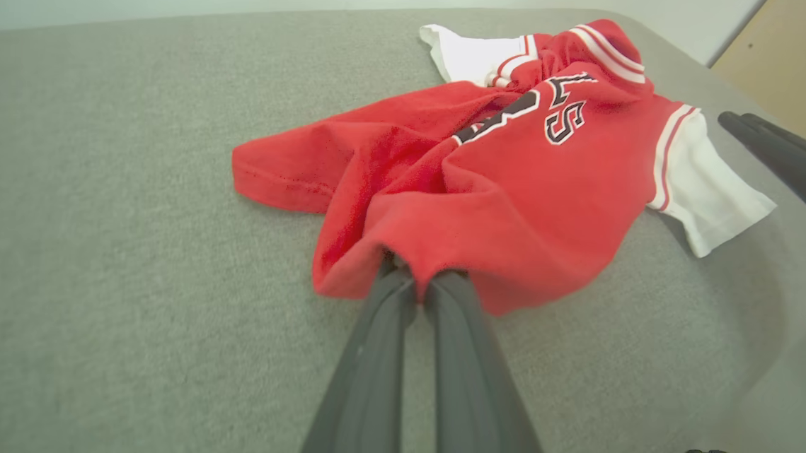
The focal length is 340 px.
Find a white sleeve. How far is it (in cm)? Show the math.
Pixel: (703, 196)
Edges: (659, 140), (736, 235)
Apparent size = √((736 − 659)² + (235 − 140)²) = 122 px
True size ≈ 9.9 cm
Distance from the camera = focal length × true size / apparent size = 340 × 9.9 / 122 = 27.6 cm
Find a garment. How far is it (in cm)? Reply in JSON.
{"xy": [511, 151], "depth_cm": 22.7}
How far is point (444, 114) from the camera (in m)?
0.237
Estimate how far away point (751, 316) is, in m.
0.237
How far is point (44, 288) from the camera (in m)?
0.150
